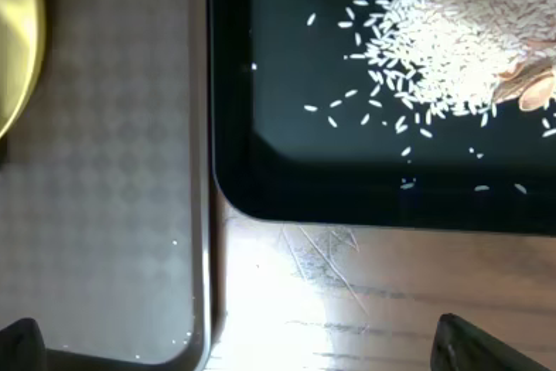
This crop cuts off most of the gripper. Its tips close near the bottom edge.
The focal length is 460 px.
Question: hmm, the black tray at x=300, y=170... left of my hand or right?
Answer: right

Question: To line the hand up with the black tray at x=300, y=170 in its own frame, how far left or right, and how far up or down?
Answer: 1.4 in right, then 0.8 in down

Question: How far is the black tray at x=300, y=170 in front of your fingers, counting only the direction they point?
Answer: 6.1 in

